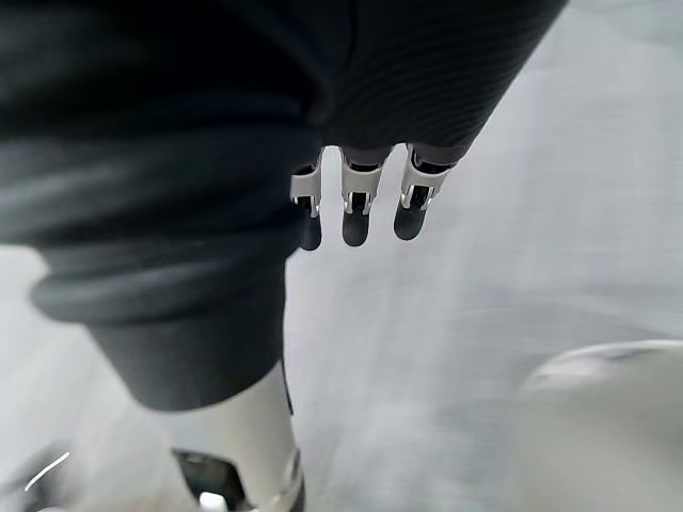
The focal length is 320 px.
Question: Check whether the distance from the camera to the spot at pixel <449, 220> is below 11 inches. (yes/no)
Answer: no

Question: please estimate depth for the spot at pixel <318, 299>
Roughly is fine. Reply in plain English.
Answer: Roughly 29 inches from the viewpoint.

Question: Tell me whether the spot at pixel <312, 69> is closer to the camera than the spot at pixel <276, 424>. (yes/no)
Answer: yes

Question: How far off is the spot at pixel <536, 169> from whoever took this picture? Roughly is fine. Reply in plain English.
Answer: Around 22 inches.

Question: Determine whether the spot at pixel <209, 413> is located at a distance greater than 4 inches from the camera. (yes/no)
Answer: no

